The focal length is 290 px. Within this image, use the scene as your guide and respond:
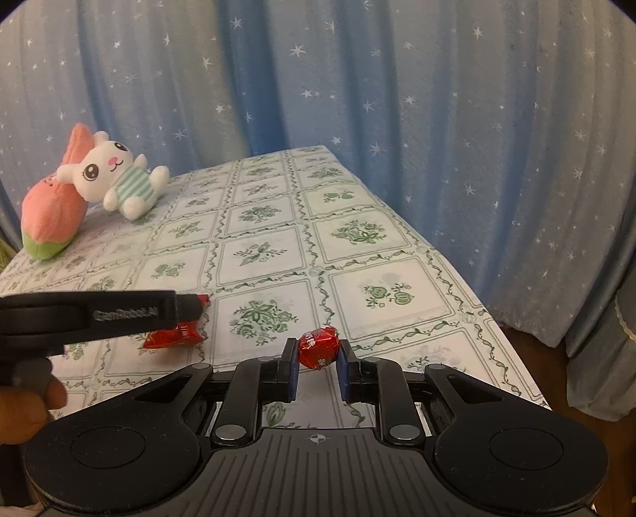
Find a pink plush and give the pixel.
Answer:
[52, 214]

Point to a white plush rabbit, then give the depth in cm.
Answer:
(119, 179), 38.2 cm

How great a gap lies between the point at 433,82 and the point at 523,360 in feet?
3.335

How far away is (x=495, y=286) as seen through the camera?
2.993ft

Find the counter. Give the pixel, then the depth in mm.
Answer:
(278, 254), 288 mm

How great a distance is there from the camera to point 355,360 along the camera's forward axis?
106 millimetres

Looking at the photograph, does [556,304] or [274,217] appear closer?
[274,217]

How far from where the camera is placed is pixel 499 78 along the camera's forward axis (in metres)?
0.427

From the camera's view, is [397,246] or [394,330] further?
[397,246]

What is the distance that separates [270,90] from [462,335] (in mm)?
625

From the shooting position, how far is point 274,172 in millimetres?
482

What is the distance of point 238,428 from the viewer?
0.058 m

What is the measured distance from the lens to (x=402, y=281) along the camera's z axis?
0.242 m

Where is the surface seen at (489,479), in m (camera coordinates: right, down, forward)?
(0.032, 0.038, 0.038)

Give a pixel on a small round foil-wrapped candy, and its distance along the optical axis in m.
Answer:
(318, 347), 0.131 m

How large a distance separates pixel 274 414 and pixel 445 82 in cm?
67.1

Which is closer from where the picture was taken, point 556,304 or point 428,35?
point 428,35

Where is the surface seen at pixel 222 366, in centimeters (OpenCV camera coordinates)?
(-6.8, 6.5, 19.8)

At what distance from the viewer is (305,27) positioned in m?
0.450

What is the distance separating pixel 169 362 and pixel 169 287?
3.65 inches

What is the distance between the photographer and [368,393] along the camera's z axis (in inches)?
3.67
